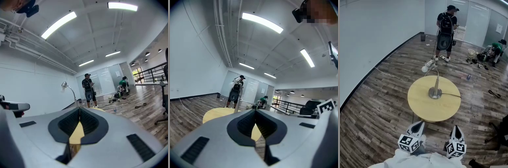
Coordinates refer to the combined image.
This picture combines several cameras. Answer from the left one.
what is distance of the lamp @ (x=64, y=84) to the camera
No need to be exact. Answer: Its depth is about 0.5m.
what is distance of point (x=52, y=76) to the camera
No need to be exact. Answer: 2.6m from the camera.
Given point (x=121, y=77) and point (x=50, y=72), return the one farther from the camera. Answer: Point (x=121, y=77) is the farther one.
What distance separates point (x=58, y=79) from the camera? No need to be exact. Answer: It's about 3.0m away.
